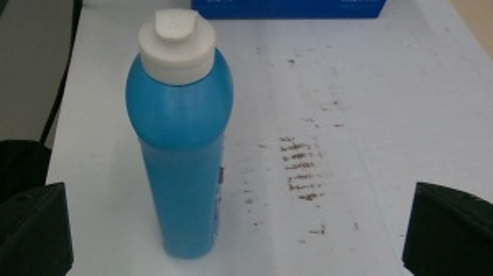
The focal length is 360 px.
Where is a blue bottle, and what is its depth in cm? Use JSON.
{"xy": [179, 96], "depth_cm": 15.5}
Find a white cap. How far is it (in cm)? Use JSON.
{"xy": [178, 36], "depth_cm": 13.7}
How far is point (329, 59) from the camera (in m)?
0.422
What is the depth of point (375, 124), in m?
0.372
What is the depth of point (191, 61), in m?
0.145
